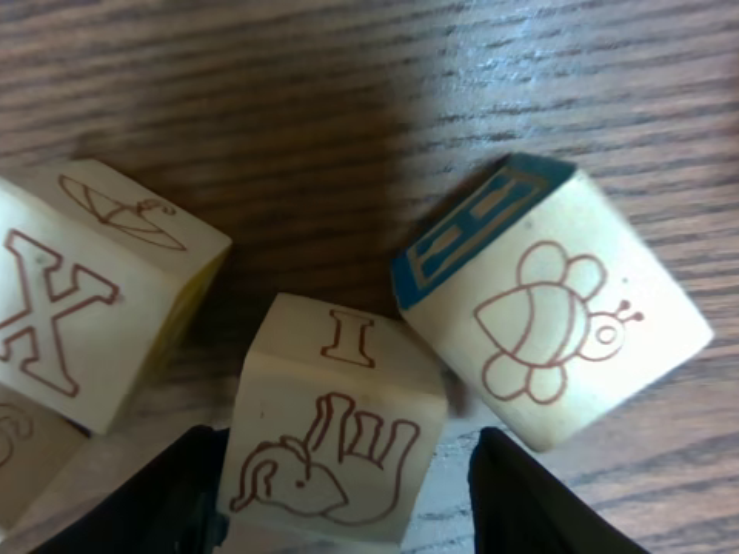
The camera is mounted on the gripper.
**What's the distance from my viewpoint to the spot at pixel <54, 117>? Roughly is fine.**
Maybe 4 inches.

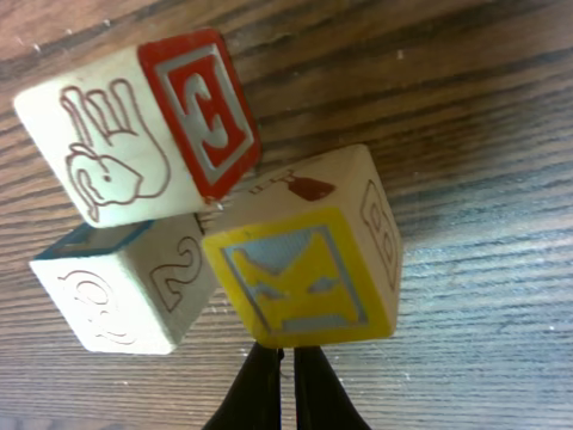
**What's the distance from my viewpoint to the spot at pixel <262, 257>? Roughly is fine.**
Maybe 3 inches.

